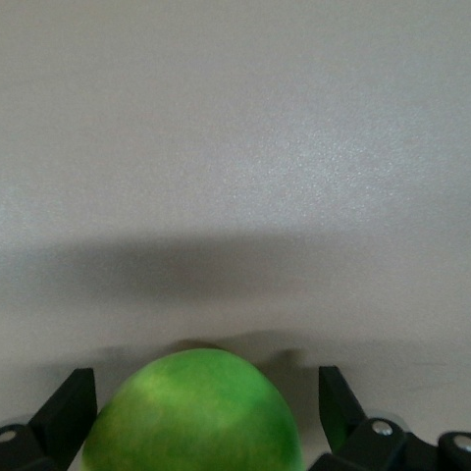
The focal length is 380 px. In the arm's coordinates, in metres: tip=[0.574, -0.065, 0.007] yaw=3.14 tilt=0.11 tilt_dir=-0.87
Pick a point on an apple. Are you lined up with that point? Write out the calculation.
Apple: at (196, 412)
Going straight down, the gripper lands at: (207, 375)
Gap right in the image ≈ 0.001 m
Gap up in the image ≈ 0.004 m
Image right, in the arm's axes = (cos(yaw), sin(yaw)) = (cos(3.14), sin(3.14)) = (-1.000, 0.002)
Image up, in the arm's axes = (-sin(yaw), cos(yaw)) = (-0.002, -1.000)
Move = gap right × image right + gap up × image up = 0.001 × (-1.000, 0.002) + 0.004 × (-0.002, -1.000) = (-0.001, -0.004) m
Target = tip + move = (0.574, -0.065) + (-0.001, -0.004) = (0.573, -0.069) m
Length of the move = √((-0.001)² + (-0.004)²) = 0.004 m
Lined up (within 0.02 m)? 0.004 < 0.02, so yes
